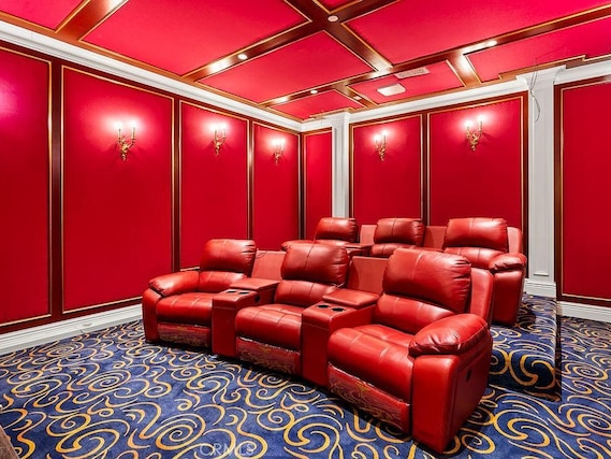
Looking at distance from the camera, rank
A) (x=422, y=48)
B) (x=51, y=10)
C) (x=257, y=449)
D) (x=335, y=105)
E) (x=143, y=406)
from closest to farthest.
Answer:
1. (x=257, y=449)
2. (x=143, y=406)
3. (x=51, y=10)
4. (x=422, y=48)
5. (x=335, y=105)

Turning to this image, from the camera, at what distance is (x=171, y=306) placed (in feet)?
10.5

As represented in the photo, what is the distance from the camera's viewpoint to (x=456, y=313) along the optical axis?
7.38ft

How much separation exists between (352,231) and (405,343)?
2875mm

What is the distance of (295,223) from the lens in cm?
654

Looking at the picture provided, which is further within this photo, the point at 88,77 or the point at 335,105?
the point at 335,105

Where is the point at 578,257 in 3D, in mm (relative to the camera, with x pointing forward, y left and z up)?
(4104, -3222, -328)

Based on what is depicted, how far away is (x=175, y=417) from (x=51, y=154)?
282 centimetres

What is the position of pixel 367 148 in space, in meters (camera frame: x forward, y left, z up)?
(5.83, -1.04, 1.34)

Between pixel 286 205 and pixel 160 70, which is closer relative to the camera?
pixel 160 70

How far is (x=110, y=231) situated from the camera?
154 inches

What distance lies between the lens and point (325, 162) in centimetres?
632

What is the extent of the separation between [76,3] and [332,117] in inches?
156

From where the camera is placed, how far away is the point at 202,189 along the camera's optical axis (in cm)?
487

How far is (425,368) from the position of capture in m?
1.78

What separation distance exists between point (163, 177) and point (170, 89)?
3.65 feet

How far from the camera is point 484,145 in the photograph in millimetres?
4739

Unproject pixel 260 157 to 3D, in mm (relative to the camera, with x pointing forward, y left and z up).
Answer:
(5775, 732, 1177)

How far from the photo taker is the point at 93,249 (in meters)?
3.78

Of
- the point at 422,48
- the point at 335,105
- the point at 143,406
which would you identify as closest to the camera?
the point at 143,406

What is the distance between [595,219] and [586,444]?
3.10m

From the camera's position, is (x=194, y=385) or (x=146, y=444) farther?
(x=194, y=385)

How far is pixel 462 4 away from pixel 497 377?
112 inches
